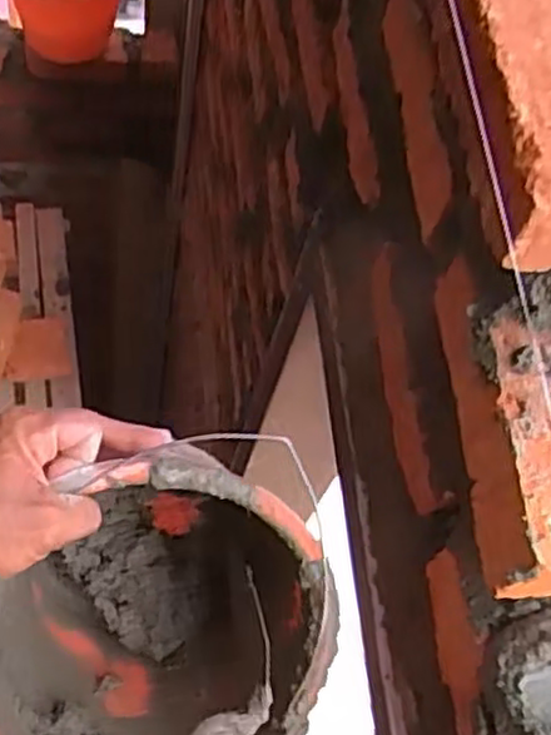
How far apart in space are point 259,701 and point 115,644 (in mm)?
188

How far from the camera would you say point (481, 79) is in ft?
1.520

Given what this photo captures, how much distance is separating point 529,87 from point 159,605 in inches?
15.24

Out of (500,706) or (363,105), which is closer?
(500,706)

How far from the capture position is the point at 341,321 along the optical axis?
2.196 feet

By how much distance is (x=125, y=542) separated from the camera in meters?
0.590

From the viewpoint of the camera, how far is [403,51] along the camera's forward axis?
62.5 centimetres

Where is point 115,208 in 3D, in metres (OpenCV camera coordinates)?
(-0.417, -0.391, 2.215)

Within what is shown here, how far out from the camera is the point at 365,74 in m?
0.684

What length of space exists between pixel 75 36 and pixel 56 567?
1427mm

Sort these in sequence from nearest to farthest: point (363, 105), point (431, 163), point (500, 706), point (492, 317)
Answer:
point (500, 706) < point (492, 317) < point (431, 163) < point (363, 105)

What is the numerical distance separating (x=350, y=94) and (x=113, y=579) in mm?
410

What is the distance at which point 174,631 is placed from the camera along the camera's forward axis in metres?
0.599

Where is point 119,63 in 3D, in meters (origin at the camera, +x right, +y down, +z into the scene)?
(-0.335, -0.611, 1.854)

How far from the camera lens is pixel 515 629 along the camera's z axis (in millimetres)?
454

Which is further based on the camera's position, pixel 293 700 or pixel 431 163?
pixel 431 163

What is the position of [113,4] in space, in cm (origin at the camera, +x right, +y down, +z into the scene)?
(-32.0, -66.9, 171.9)

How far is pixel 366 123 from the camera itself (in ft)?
2.213

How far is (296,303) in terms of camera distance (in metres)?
0.825

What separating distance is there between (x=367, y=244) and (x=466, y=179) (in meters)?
0.159

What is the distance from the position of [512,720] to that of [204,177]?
3.994 ft

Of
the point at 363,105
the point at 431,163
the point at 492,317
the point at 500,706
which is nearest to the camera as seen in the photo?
the point at 500,706
